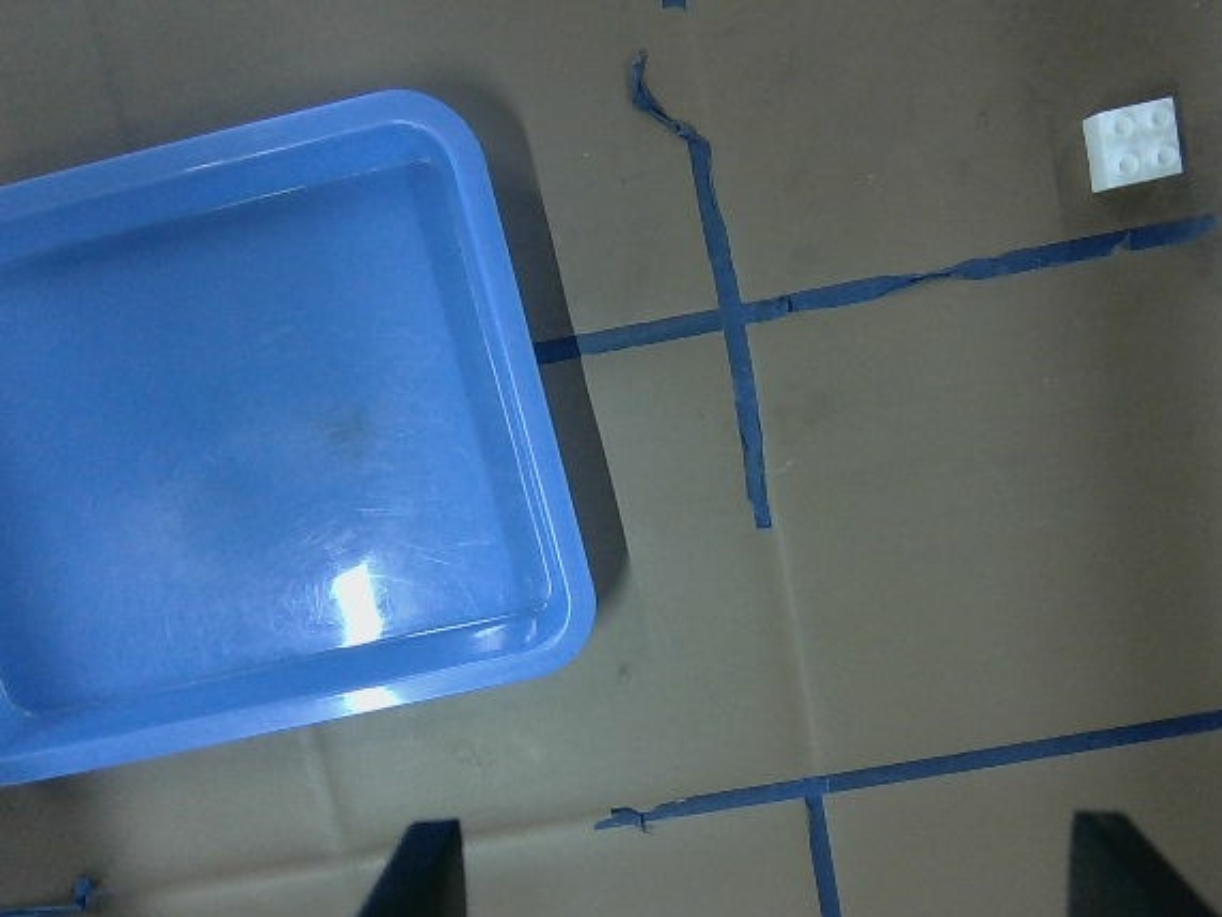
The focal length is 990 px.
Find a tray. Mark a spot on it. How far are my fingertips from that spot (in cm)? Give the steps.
Where the fingertips would meet: pixel (763, 843), depth ≈ 16.0 cm
Tray: pixel (259, 439), depth ≈ 46.9 cm
Ahead = object depth − fingertip depth = 46.9 − 16.0 = 30.9 cm
Right of the fingertips ≈ -21.8 cm
Down from the fingertips ≈ -7.6 cm
Distance = √(ahead² + right² + down²) = √(30.9² + (-21.8)² + (-7.6)²) = 38.6 cm
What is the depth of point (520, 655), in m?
0.46
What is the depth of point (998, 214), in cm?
44.3
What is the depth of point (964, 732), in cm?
49.3
